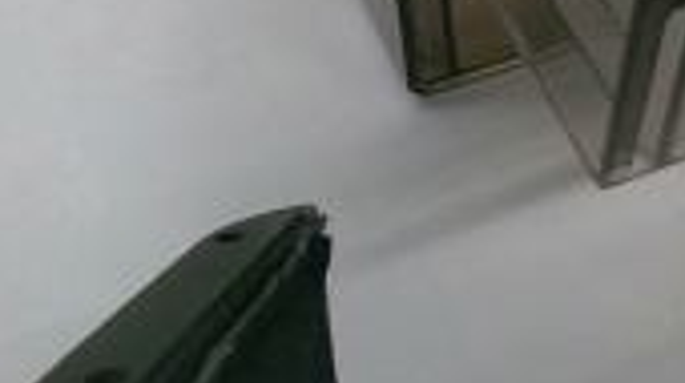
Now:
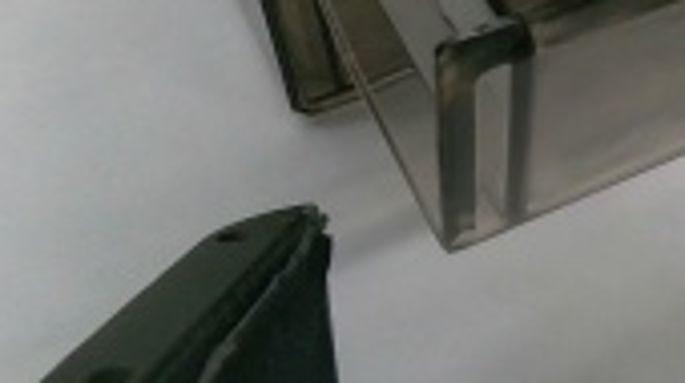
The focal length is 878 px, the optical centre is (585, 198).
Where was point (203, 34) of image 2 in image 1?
[325, 20]
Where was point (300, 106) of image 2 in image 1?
[415, 87]
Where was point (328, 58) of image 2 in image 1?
[446, 44]
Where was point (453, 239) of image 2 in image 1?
[609, 175]
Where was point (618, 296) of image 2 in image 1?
out of view
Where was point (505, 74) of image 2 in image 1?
out of view
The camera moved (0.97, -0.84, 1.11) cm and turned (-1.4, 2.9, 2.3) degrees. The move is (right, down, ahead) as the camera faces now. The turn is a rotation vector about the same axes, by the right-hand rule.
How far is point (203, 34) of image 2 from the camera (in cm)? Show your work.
Same point in image 1: (325, 20)
Lens distortion: small
Without the rotation = (325, 20) rotated by (1.4, -2.9, -2.3) degrees = (267, 6)
Parallax in x = 267 - 203 = 64 px
Pixels from centre = 267 - 585 = -318 px
Depth = (focal length * move right - pixels from centre * move ahead) / parallax = (878 * 0.97 - (-318) * 1.11) / 64 = (851.66 - (-352.98)) / 64 = 1204.64 / 64 = 18.8 cm
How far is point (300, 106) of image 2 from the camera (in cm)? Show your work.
Same point in image 1: (415, 87)
Lens distortion: small
Without the rotation = (415, 87) rotated by (1.4, -2.9, -2.3) degrees = (363, 72)
Parallax in x = 363 - 300 = 63 px
Pixels from centre = 363 - 585 = -222 px
Depth = (focal length * move right - pixels from centre * move ahead) / parallax = (878 * 0.97 - (-222) * 1.11) / 63 = (851.66 - (-246.42)) / 63 = 1098.08 / 63 = 17.4 cm
